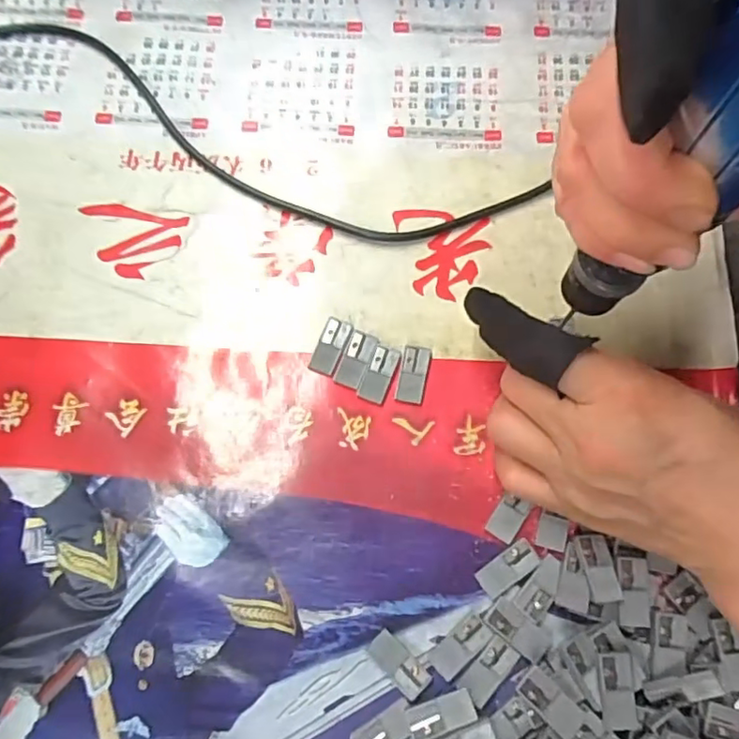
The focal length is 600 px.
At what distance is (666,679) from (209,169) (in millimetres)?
324

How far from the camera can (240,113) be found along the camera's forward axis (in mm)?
338

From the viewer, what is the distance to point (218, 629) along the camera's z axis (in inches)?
10.36

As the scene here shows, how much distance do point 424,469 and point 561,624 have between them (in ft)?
0.290

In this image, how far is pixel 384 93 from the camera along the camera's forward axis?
1.121 feet

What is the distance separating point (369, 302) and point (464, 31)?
0.587 ft

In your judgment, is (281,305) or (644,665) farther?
(281,305)

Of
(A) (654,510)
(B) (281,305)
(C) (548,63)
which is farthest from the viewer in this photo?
(C) (548,63)

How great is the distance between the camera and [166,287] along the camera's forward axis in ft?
1.014

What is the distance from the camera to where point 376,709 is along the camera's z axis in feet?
0.830

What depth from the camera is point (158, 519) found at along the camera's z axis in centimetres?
27.7

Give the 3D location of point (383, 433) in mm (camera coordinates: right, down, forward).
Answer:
(6, 31, 287)

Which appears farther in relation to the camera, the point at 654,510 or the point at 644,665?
the point at 644,665

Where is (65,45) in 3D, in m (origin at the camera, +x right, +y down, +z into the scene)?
(-0.177, -0.188, 0.351)

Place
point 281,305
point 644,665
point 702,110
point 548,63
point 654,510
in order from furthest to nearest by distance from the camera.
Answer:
point 548,63, point 281,305, point 644,665, point 654,510, point 702,110

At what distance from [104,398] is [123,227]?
92mm

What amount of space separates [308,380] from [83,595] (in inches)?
5.45

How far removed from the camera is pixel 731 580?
222 mm

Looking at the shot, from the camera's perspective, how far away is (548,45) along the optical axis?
348 mm

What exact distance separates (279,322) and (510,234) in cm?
12.8

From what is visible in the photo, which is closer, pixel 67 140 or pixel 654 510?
pixel 654 510

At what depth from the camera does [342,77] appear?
0.344 metres

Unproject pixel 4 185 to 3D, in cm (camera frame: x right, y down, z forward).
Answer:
(-19.6, -9.9, 32.4)
